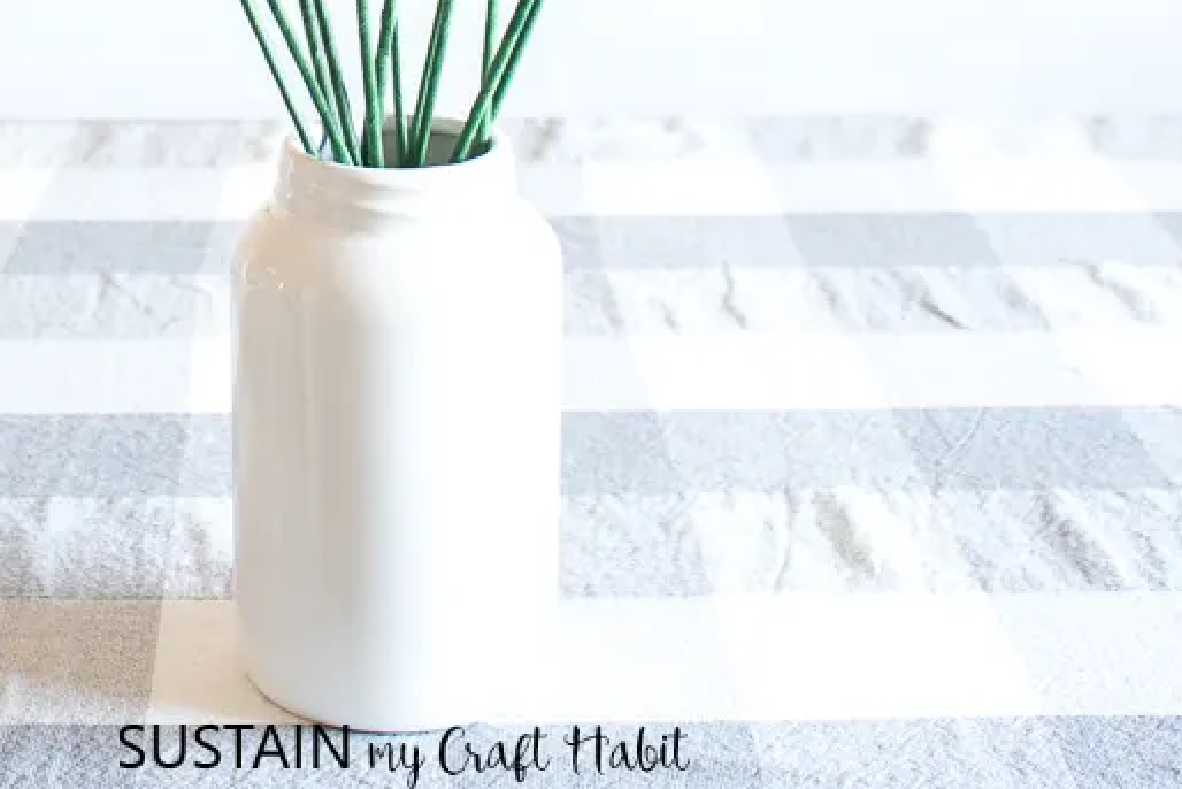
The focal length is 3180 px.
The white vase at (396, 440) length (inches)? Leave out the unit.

7.2

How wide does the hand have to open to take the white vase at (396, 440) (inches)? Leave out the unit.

3.8

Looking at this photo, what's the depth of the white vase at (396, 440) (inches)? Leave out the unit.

37.1

